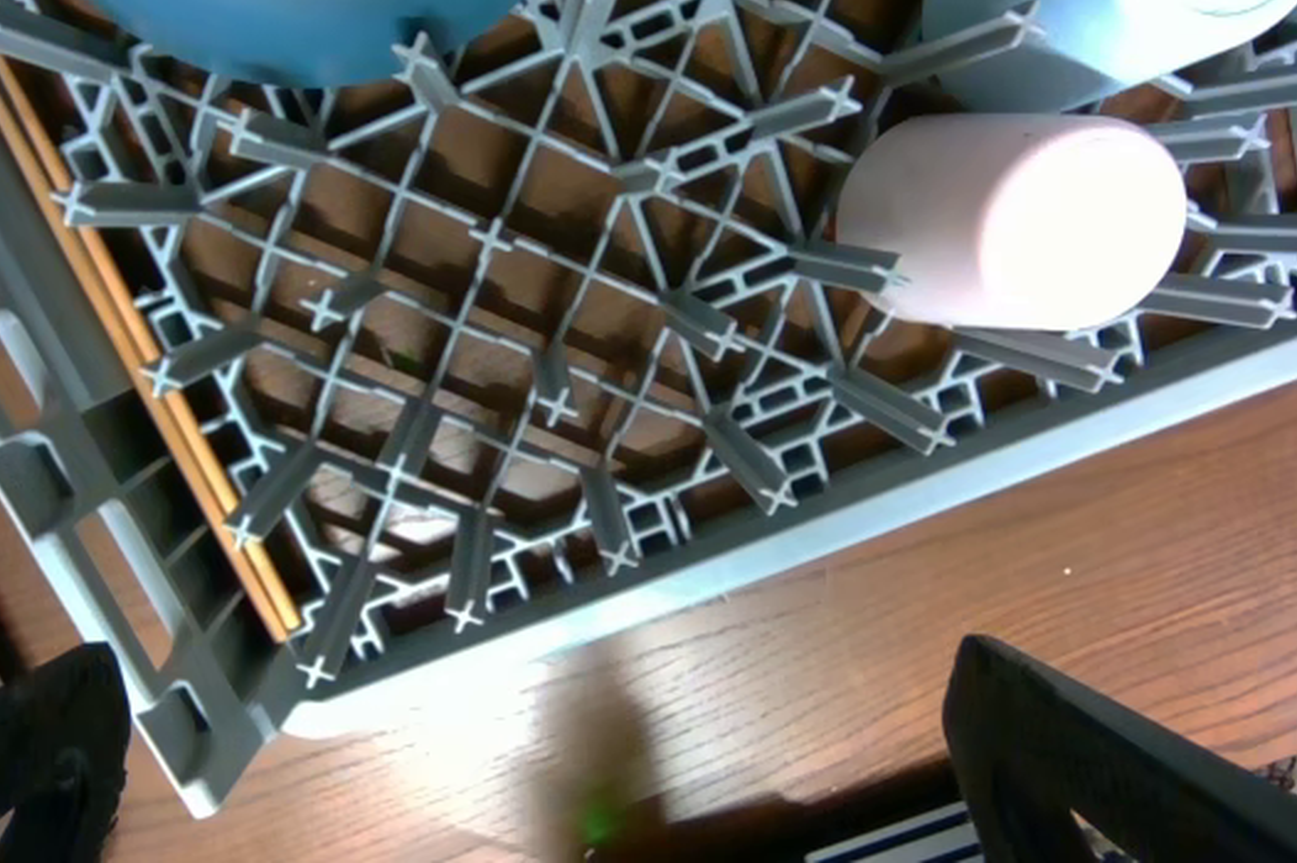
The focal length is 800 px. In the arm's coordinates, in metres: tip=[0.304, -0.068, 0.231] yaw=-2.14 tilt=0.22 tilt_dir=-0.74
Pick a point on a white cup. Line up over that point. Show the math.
White cup: pixel (1026, 205)
Where the gripper would land: (520, 378)
Gap right in the image: about 0.135 m
Gap up in the image: about 0.065 m
Image right, in the arm's axes = (cos(yaw), sin(yaw)) = (cos(-2.14), sin(-2.14)) = (-0.539, -0.842)
Image up, in the arm's axes = (-sin(yaw), cos(yaw)) = (0.842, -0.539)
Move = gap right * image right + gap up * image up = 0.135 * (-0.539, -0.842) + 0.065 * (0.842, -0.539) = (-0.018, -0.149) m
Target = tip + move = (0.304, -0.068) + (-0.018, -0.149) = (0.286, -0.217) m
Distance to move = sqrt((-0.018)^2 + (-0.149)^2) = 0.150 m
Already lined up (within 0.02 m)? 0.150 >= 0.02, so no
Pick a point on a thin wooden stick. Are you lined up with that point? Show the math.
Thin wooden stick: pixel (40, 161)
Where the gripper would land: (520, 378)
Gap right in the image: about -0.174 m
Gap up in the image: about 0.083 m
Image right, in the arm's axes = (cos(yaw), sin(yaw)) = (cos(-2.14), sin(-2.14)) = (-0.539, -0.842)
Image up, in the arm's axes = (-sin(yaw), cos(yaw)) = (0.842, -0.539)
Move = gap right * image right + gap up * image up = -0.174 * (-0.539, -0.842) + 0.083 * (0.842, -0.539) = (0.164, 0.102) m
Target = tip + move = (0.304, -0.068) + (0.164, 0.102) = (0.468, 0.034) m
Distance to move = sqrt(0.164^2 + 0.102^2) = 0.193 m
Lined up (within 0.02 m)? 0.193 >= 0.02, so no
